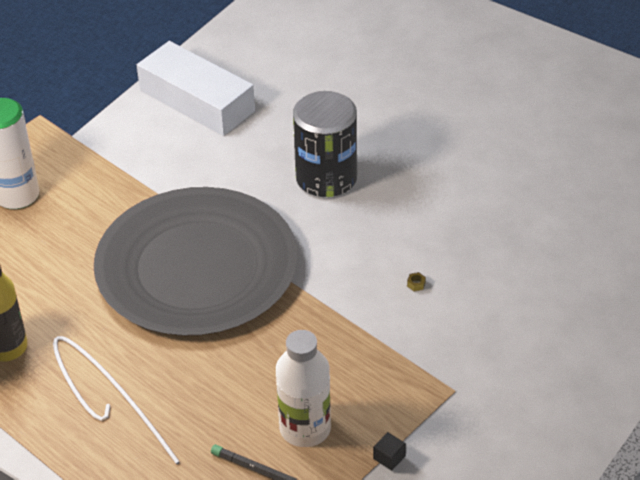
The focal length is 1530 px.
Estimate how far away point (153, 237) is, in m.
1.76
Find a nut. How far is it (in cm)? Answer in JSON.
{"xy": [416, 278], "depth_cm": 171.2}
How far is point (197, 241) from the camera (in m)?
1.76
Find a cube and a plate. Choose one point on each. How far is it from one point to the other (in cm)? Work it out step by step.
Cube: pixel (389, 451), depth: about 152.0 cm
Plate: pixel (195, 260), depth: about 173.6 cm
Offset in the image plane: about 28.2 cm
Depth offset = 173.6 - 152.0 = 21.6 cm
Straight-line distance = sqrt(offset in the image plane^2 + depth offset^2) = sqrt(28.2^2 + 21.6^2) = 35.5 cm
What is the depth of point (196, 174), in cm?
184.4
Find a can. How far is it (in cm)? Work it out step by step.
Position in the image: (325, 143)
Opposite edges: (325, 91), (325, 197)
Apparent span = 197 - 91 = 106 px
True span: about 12.5 cm
Depth = focal length * true span / apparent span = 1530 * 12.5 / 106 = 180.4 cm
